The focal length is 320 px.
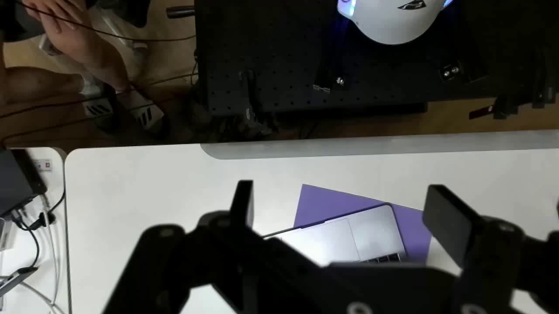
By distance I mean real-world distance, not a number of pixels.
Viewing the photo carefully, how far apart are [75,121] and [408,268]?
1.787 meters

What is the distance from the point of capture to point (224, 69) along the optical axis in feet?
2.162

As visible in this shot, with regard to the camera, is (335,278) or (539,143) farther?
(539,143)

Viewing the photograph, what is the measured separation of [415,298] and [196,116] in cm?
140.4

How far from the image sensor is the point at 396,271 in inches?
3.72

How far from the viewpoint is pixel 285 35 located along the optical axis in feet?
2.096

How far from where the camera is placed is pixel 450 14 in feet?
1.941

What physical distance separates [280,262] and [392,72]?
0.599 metres

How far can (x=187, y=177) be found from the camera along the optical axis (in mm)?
669

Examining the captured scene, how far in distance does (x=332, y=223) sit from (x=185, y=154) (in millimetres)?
330

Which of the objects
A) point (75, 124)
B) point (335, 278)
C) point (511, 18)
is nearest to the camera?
point (335, 278)

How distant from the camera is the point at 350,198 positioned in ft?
2.045

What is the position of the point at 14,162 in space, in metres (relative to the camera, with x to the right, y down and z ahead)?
(-0.573, 0.009, 0.689)

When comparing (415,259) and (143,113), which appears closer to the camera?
(415,259)

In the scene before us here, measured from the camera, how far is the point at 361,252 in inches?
24.24

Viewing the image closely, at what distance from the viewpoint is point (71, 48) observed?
997 mm

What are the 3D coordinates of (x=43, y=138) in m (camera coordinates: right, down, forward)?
(-1.161, -0.097, 1.566)

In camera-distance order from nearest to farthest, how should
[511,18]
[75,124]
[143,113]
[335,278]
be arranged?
[335,278] < [511,18] < [143,113] < [75,124]

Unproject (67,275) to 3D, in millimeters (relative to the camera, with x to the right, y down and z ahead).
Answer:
(-473, 259, 712)

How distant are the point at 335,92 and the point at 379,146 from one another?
136 millimetres

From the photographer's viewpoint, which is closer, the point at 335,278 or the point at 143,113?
the point at 335,278

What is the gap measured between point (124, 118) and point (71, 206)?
0.870 meters

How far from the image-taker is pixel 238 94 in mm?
658
